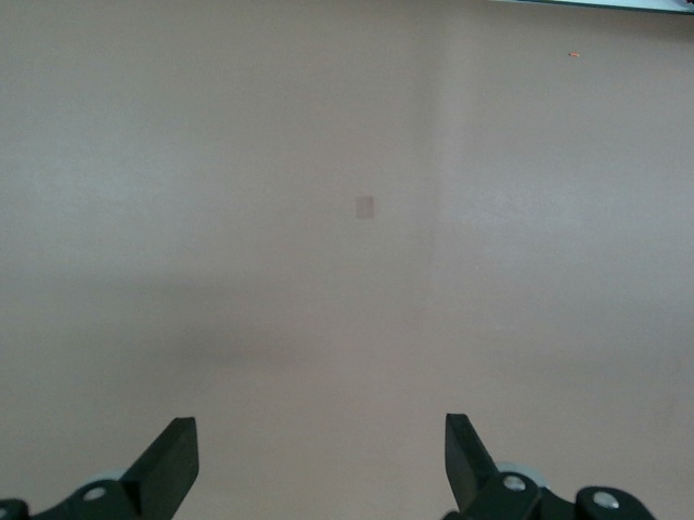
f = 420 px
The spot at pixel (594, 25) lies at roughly 55 cm from the camera.
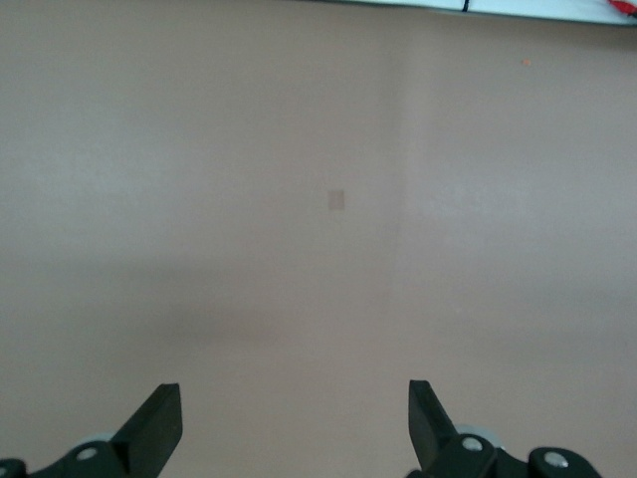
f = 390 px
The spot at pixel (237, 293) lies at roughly 57 cm from the camera.
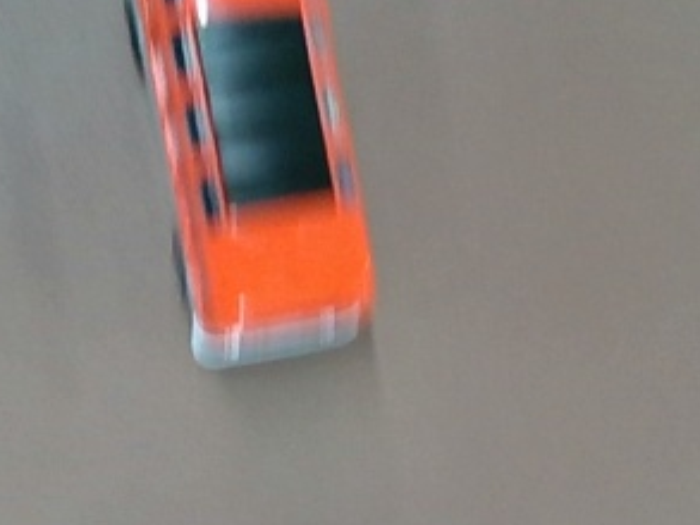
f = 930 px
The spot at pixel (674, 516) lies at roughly 30 cm from the camera.
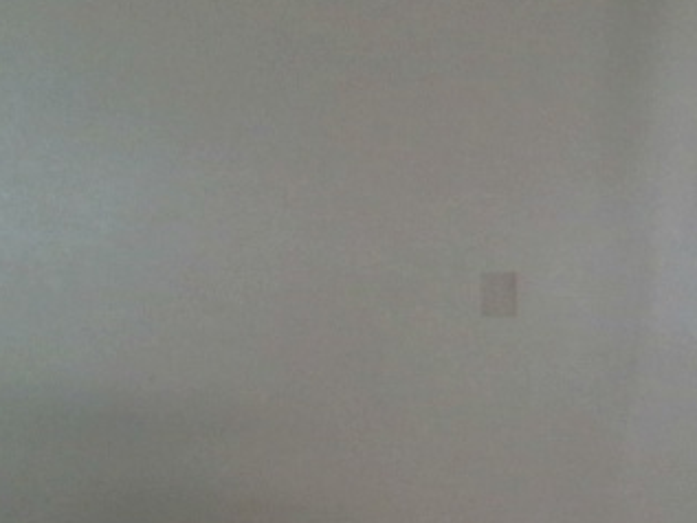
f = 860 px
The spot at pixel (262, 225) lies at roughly 58 cm from the camera.
